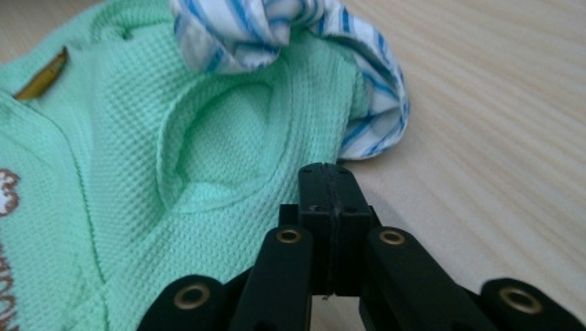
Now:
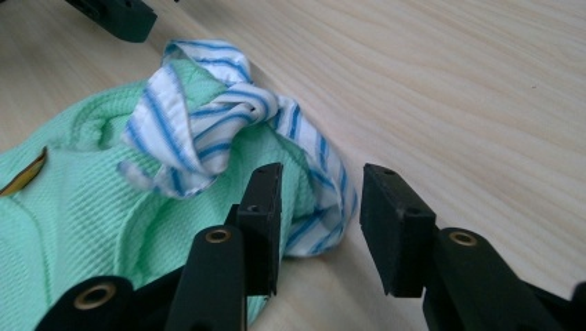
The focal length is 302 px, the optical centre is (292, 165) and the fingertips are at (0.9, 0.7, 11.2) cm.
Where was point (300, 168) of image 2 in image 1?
[355, 66]
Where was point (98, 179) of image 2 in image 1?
[137, 65]
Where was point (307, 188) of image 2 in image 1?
[362, 87]
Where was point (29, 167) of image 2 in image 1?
[49, 66]
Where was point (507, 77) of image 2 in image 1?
out of view
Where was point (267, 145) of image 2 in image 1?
[313, 45]
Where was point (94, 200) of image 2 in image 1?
[133, 89]
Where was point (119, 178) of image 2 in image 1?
[161, 65]
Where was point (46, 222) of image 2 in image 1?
[71, 126]
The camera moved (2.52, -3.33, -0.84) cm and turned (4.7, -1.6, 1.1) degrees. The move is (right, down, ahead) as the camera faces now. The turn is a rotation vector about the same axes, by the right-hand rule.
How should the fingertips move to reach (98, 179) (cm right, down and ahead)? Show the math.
In image 1: (137, 65)
Lens distortion: small
With the camera's turn undone = (137, 65) rotated by (-4.7, 1.6, -1.1) degrees = (149, 96)
Disparity in y = 96 - 179 = -83 px
Pixels from centre = 96 - 165 = -69 px
Depth = (focal length * move down - pixels from centre * move ahead) / disparity = (302 * (-3.33) - (-69) * (-0.84)) / (-83) = (-1005.66 - 57.96) / (-83) = -1063.62 / (-83) = 12.8 cm
Right of the camera = (x - centre x) * depth / focal length = (98 - 292) * 12.8 / 302 = -8.2 cm
Down from the camera = (y - centre y) * depth / focal length = (179 - 165) * 12.8 / 302 = 0.6 cm
Offset = (right, down, depth) - fingertips = (-8.2, 0.6, 12.8) - (0.9, 0.7, 11.2) = (-9.1, -0.1, 1.6) cm
Between the fingers? no
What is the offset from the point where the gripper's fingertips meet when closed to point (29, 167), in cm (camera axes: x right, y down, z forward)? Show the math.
In image 1: (49, 66)
Lens distortion: small
With the camera's turn undone = (49, 66) rotated by (-4.7, 1.6, -1.1) degrees = (66, 99)
Disparity in y = 99 - 167 = -68 px
Pixels from centre = 99 - 165 = -66 px
Depth = (focal length * move down - pixels from centre * move ahead) / disparity = (302 * (-3.33) - (-66) * (-0.84)) / (-68) = (-1005.66 - 55.44) / (-68) = -1061.1 / (-68) = 15.6 cm
Right of the camera = (x - centre x) * depth / focal length = (29 - 292) * 15.6 / 302 = -13.6 cm
Down from the camera = (y - centre y) * depth / focal length = (167 - 165) * 15.6 / 302 = 0.1 cm
Offset = (right, down, depth) - fingertips = (-13.6, 0.1, 15.6) - (0.9, 0.7, 11.2) = (-14.5, -0.6, 4.4) cm
Between the fingers? no
